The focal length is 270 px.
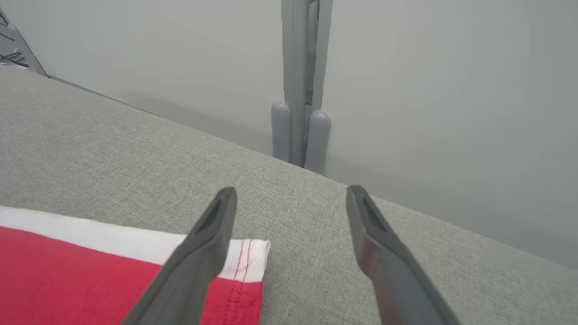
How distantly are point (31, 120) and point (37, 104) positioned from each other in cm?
3.7

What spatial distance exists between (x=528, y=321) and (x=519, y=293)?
0.02 metres

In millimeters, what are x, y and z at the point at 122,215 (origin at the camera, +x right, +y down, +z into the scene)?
(-116, 37, 189)

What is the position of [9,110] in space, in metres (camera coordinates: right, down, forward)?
(-0.312, -0.058, 0.294)

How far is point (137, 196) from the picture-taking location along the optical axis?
0.20 m

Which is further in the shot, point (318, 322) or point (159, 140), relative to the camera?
point (159, 140)

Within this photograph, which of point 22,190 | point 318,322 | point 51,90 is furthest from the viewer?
point 51,90

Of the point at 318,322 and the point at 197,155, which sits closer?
the point at 318,322

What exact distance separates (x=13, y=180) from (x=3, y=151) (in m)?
0.05

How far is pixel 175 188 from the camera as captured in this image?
212mm

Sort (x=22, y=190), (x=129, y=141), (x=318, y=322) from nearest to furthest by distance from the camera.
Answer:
(x=318, y=322) → (x=22, y=190) → (x=129, y=141)

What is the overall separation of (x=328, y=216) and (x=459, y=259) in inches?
3.55

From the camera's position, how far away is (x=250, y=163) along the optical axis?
241 millimetres

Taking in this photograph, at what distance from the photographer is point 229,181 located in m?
0.22

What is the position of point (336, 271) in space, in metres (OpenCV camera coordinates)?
(0.029, 0.067, 0.167)

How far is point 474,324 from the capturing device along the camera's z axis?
0.15m

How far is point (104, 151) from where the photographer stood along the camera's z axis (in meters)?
0.24

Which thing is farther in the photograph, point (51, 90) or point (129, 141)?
point (51, 90)

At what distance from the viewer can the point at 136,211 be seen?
19.2cm

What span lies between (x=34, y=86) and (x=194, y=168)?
0.29 metres

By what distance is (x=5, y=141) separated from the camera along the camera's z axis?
25.1 centimetres

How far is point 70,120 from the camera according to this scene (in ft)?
0.92

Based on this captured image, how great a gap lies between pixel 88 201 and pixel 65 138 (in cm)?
10.0
